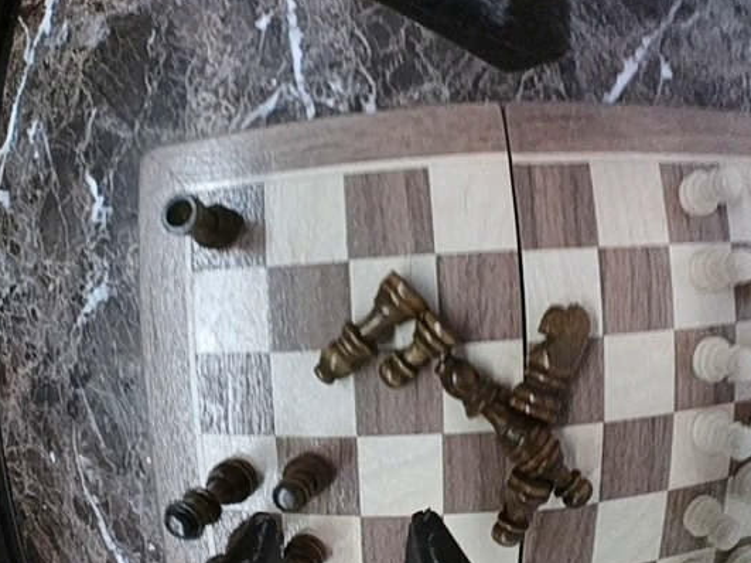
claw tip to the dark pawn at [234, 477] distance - 7.7 cm
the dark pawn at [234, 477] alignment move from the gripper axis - left 3.8 cm and down 4.1 cm
